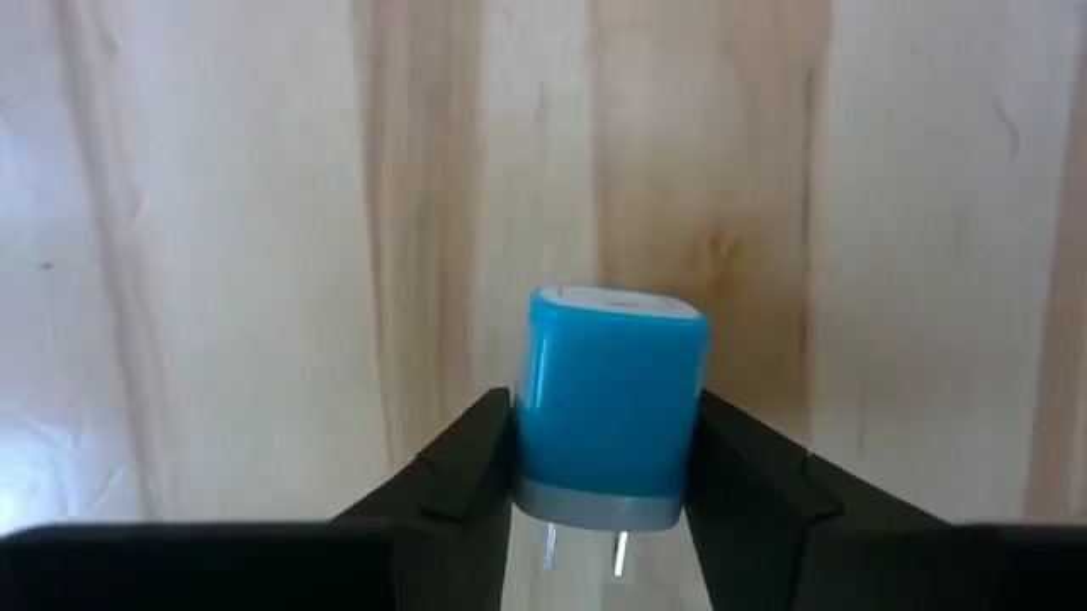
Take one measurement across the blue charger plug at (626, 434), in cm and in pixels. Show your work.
Actual size ≈ 2.6 cm
Opposite edges: (516, 420), (690, 442)
Apparent size = √((690 - 516)² + (442 - 420)²) = 175 px
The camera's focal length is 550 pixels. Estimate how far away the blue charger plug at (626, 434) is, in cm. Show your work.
Distance from the camera = focal length · actual size / apparent size = 550 · 2.6 / 175 = 8.2 cm
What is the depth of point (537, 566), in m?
0.12
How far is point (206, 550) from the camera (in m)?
0.04
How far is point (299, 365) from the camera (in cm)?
11.1
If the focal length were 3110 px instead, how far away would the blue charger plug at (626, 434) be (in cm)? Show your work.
Distance from the camera = focal length · actual size / apparent size = 3110 · 2.6 / 175 = 46.2 cm
